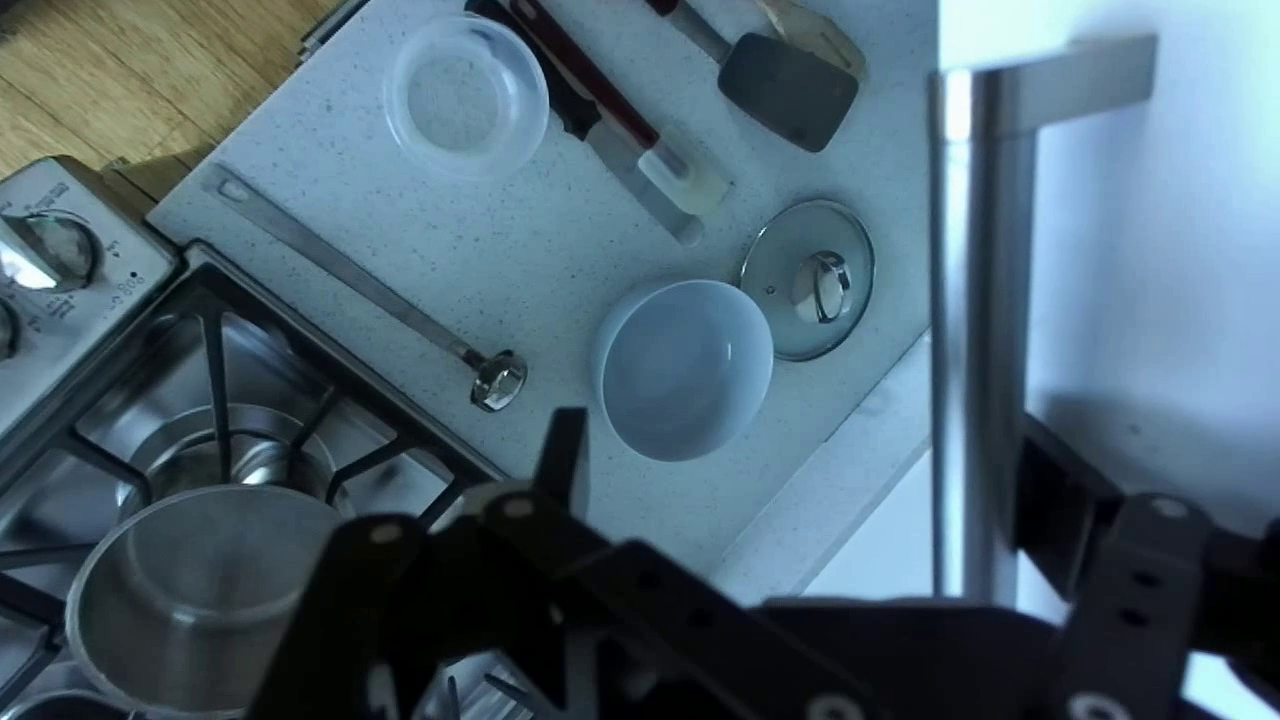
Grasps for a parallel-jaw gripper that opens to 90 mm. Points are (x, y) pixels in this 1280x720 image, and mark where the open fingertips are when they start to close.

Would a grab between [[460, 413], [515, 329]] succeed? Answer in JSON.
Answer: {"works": true}

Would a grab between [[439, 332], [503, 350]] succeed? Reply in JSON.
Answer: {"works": false, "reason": "finger_hits_object"}

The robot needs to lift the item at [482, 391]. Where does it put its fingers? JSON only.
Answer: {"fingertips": [[469, 352], [523, 397]]}

